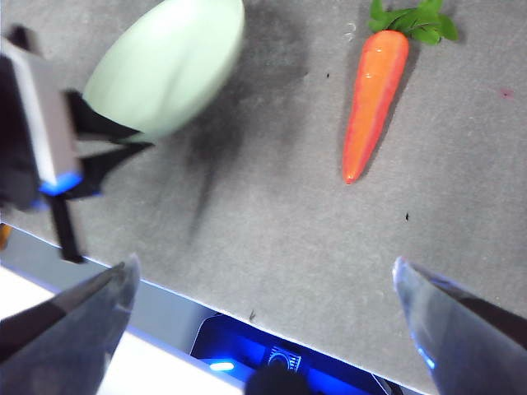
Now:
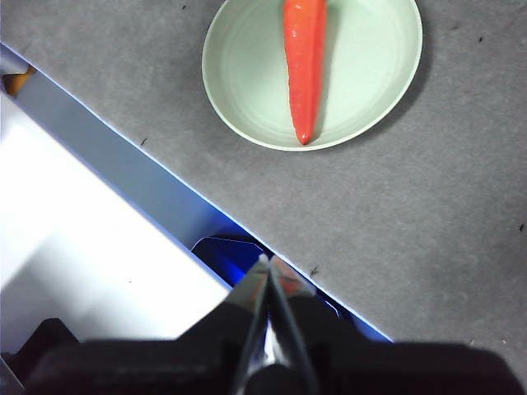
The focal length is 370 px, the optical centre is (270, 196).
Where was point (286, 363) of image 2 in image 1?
on the gripper
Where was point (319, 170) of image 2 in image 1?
[234, 224]
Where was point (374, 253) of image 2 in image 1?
[296, 281]
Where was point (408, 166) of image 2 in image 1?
[302, 196]
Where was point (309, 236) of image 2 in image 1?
[240, 285]
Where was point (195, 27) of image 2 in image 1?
hidden
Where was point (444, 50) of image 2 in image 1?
[302, 94]
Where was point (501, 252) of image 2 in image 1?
[396, 244]
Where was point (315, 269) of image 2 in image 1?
[252, 313]
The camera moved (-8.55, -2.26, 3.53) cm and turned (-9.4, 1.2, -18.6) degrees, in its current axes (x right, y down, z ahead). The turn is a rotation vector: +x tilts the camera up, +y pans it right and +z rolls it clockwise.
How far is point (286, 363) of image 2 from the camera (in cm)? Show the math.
Match in image 1: it moves with the camera, so can't triangulate
Depth by eye ≈ 9.4 cm
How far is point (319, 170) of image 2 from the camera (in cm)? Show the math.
Match in image 1: (234, 224)
Lens distortion: small
Corrected for the turn = (234, 224) rotated by (9.4, -1.2, 18.6) degrees = (229, 150)
Parallax in x = 229 - 319 = -90 px
Pixels from centre = 229 - 270 = -41 px
Depth = (focal length * move right - pixels from centre * move ahead) / parallax = (370 * (-8.55) - (-41) * 3.53) / (-90) = (-3163.5 - (-144.73)) / (-90) = -3018.77 / (-90) = 33.5 cm
